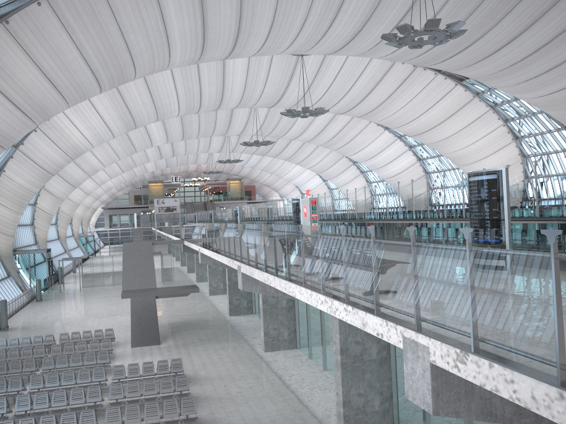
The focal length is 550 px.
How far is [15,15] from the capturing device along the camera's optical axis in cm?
2364

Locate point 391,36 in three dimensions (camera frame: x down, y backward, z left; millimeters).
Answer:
(-8241, -25725, -5068)

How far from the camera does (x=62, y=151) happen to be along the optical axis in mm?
45238

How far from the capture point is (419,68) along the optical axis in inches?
1886

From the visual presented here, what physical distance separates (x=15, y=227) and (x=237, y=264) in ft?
125

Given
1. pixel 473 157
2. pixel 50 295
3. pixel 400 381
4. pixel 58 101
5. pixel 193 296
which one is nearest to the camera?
pixel 400 381

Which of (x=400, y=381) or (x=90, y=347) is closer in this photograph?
(x=400, y=381)

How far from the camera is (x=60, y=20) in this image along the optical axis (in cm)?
2481

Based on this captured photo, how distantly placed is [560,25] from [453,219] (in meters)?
23.9

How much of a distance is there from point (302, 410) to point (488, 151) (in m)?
44.4

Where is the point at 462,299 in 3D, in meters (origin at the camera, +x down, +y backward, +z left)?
(0.75, -4.73, -1.54)

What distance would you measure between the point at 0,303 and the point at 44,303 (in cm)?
1164

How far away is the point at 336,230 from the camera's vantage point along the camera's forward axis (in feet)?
25.1

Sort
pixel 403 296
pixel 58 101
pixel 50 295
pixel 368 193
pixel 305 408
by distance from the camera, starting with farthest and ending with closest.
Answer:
1. pixel 50 295
2. pixel 58 101
3. pixel 368 193
4. pixel 305 408
5. pixel 403 296

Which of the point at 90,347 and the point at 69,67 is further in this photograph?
the point at 69,67

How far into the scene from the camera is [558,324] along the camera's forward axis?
12.1 ft

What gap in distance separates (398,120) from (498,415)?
51.7 meters

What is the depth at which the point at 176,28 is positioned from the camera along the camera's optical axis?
2853 cm

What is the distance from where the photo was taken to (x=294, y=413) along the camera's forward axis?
674 inches

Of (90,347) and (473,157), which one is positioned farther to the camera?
(473,157)

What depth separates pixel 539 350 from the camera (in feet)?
12.6

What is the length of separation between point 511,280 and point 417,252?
4.57 feet

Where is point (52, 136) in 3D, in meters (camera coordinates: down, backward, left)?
(-5.99, -43.21, 18.24)
